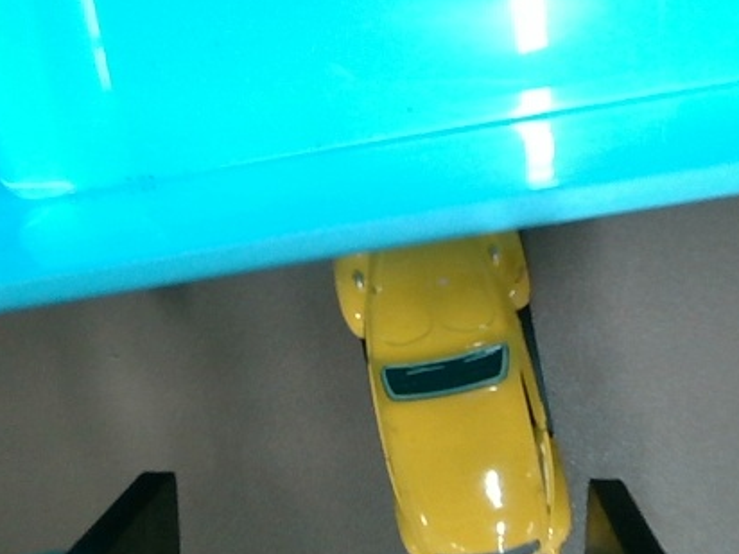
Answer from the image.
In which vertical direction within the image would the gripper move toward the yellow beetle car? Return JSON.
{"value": "up"}
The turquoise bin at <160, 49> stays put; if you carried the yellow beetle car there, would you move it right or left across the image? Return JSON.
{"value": "left"}
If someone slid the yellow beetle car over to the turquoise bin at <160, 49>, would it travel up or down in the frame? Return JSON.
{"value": "up"}
